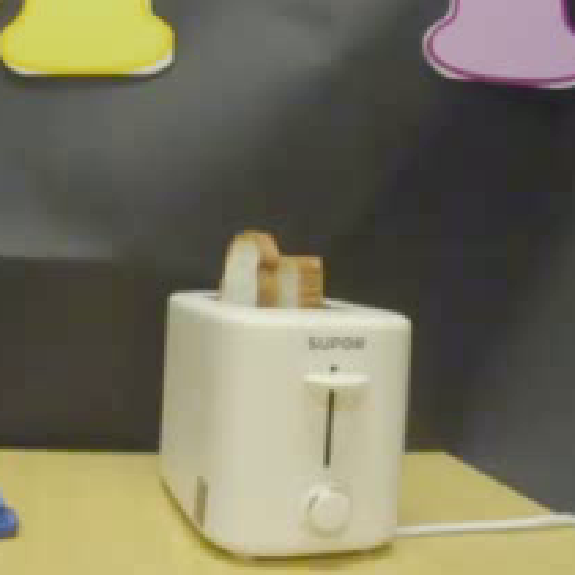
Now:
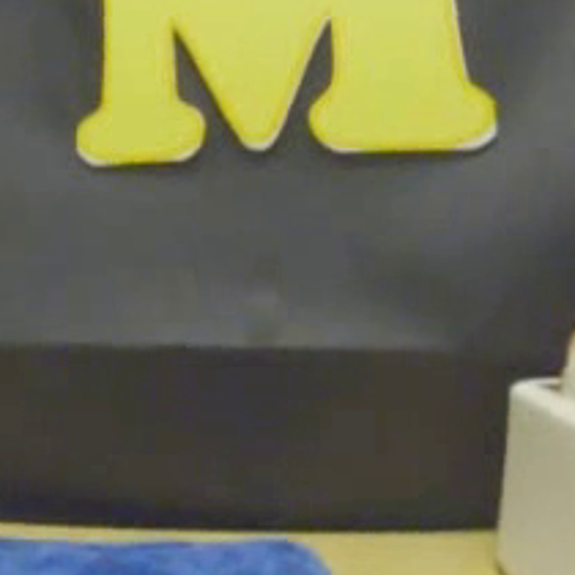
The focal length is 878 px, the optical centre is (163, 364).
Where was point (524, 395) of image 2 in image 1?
[180, 303]
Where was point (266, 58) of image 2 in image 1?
out of view
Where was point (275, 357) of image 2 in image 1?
out of view
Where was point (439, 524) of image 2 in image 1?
[112, 444]
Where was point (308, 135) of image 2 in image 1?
out of view
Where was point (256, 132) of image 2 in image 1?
out of view
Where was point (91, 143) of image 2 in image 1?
out of view
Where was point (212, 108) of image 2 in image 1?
out of view
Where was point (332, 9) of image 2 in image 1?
out of view
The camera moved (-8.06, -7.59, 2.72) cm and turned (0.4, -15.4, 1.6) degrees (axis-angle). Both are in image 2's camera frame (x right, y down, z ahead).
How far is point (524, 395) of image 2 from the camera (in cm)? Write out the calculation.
Same point in image 1: (180, 303)
Lens distortion: too large to triangulate
Depth by eye ≈ 60.6 cm
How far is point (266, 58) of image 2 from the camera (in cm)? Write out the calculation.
Same point in image 1: out of view, so can't triangulate
Depth by eye ≈ 70.6 cm
